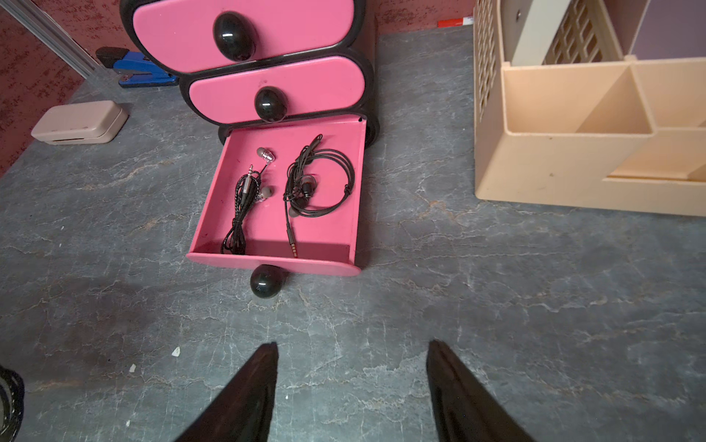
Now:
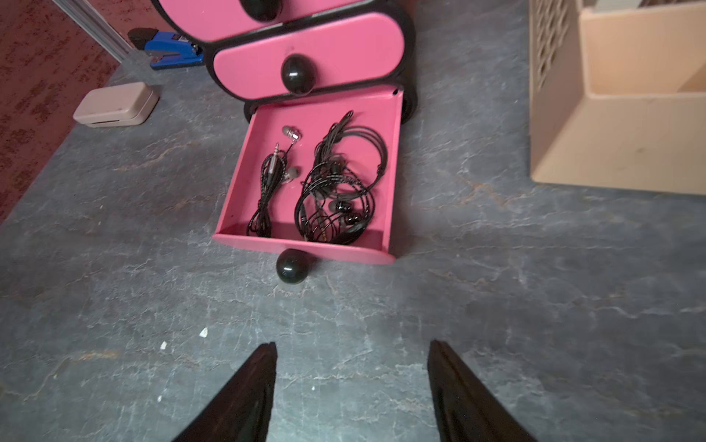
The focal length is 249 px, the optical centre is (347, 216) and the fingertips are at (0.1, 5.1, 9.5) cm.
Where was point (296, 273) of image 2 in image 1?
[270, 288]
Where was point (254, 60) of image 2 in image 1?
[228, 90]
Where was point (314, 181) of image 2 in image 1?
[287, 200]
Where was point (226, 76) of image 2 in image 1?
[201, 103]
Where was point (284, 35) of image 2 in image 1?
[257, 70]
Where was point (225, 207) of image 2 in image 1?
[199, 226]
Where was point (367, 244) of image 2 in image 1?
[336, 258]
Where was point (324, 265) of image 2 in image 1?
[297, 278]
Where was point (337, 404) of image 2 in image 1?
[309, 410]
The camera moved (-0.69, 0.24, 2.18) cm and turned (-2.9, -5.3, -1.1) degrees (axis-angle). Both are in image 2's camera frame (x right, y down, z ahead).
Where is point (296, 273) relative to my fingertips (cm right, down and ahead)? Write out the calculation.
Same point in image 1: (270, 288)
Lens distortion: small
Corrected for the turn = (270, 288) rotated by (2.9, 5.3, 1.1) degrees = (294, 272)
Shift in x = 294 - 296 = -2 px, too small to triangulate
Depth by eye ≈ 21.5 cm
Right of the camera ≈ -4.4 cm
Down from the camera ≈ 4.6 cm
From the fingertips = (right, down, depth) - fingertips = (-4.4, 4.6, 21.5) - (0.1, 5.1, 9.5) = (-4.5, -0.5, 12.0) cm
Between the fingers? no
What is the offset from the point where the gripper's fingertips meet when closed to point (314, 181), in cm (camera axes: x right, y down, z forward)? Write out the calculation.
Same point in image 1: (287, 200)
Lens distortion: small
Corrected for the turn = (287, 200) rotated by (2.9, 5.3, 1.1) degrees = (311, 187)
Shift in y = 187 - 181 = 6 px, too small to triangulate
Depth by eye ≈ 25.9 cm
Right of the camera ≈ -3.5 cm
Down from the camera ≈ -3.4 cm
From the fingertips = (right, down, depth) - fingertips = (-3.5, -3.4, 25.9) - (0.1, 5.1, 9.5) = (-3.6, -8.5, 16.4) cm
Between the fingers? no
